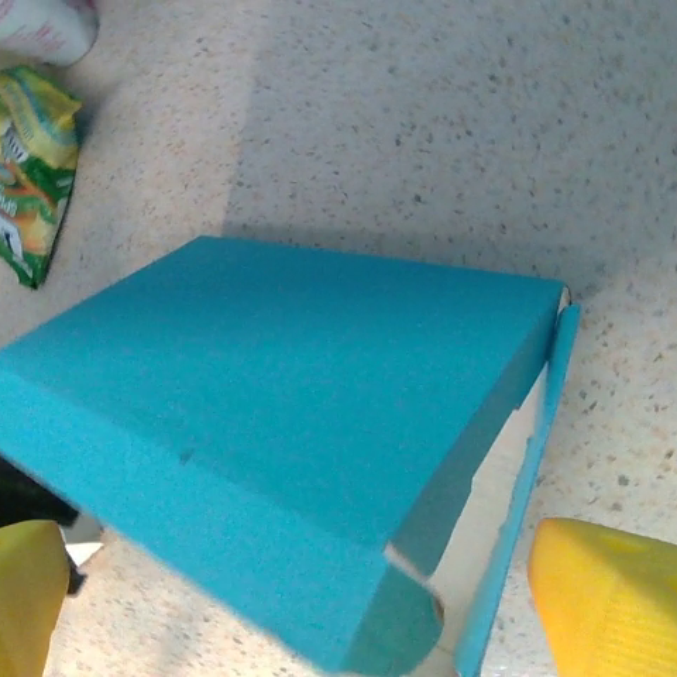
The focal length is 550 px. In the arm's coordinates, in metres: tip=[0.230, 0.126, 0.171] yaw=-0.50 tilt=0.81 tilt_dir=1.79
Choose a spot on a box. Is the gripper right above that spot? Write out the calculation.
Box: pixel (287, 381)
Spot straight below the gripper: (402, 510)
Offset right in the picture ≈ -0.047 m
Offset up in the picture ≈ 0.032 m
Picture right, in the arm's axes = (cos(yaw), sin(yaw)) = (cos(-0.50), sin(-0.50)) = (0.878, -0.479)
Picture up, in the arm's axes = (-sin(yaw), cos(yaw)) = (0.479, 0.878)
Move = offset right × picture right + offset up × picture up = -0.047 × (0.878, -0.479) + 0.032 × (0.479, 0.878) = (-0.026, 0.051) m
Target = tip + move = (0.230, 0.126) + (-0.026, 0.051) = (0.204, 0.177) m
Length of the move = √((-0.026)² + 0.051²) = 0.057 m
Lined up (within 0.02 m)? 0.057 ≥ 0.02, so no
